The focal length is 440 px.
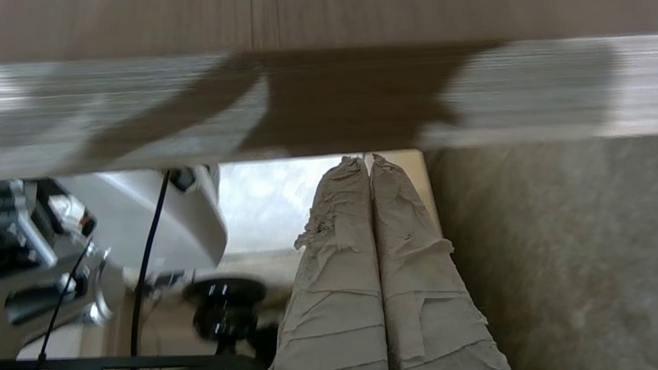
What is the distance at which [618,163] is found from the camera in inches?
15.82

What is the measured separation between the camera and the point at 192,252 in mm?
690

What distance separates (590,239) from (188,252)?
0.551m

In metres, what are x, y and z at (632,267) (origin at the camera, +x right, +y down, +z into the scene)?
(0.276, 0.075, 0.391)

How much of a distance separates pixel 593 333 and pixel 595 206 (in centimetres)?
13.5

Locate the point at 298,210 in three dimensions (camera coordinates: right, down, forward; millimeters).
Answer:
(-80, 65, 1121)

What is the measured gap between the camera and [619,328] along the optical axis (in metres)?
0.410

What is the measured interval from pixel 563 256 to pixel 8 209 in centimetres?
69.9

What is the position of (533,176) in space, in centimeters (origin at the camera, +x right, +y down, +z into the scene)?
(25.8, -1.1, 55.1)

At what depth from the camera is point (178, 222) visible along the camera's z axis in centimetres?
63.1

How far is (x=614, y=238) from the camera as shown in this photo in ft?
1.353

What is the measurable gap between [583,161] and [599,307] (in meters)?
0.149

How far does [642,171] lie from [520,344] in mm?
325

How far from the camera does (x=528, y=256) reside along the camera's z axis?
0.568m

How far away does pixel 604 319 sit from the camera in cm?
43.0

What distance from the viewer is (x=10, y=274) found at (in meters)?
0.611

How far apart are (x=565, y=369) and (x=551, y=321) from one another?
55mm

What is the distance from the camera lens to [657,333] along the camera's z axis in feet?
1.198
